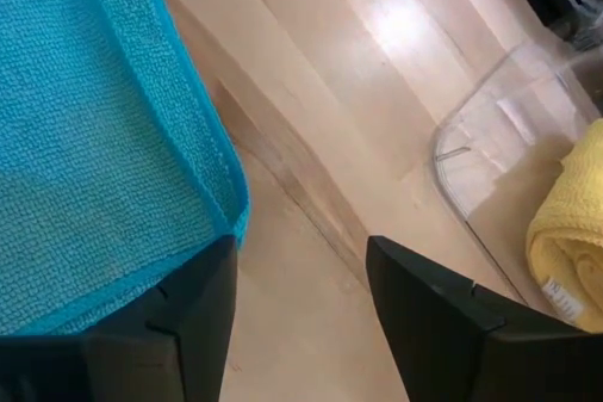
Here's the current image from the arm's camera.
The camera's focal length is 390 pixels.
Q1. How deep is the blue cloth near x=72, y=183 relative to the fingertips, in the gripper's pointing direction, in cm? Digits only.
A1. 2.7

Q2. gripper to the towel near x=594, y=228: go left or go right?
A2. right

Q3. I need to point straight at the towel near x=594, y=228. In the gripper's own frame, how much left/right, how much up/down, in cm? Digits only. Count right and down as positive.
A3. (13.5, 2.5)

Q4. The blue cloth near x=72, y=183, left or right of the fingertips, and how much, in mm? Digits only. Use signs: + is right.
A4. -80

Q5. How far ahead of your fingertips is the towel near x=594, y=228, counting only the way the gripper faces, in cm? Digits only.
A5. 6.2

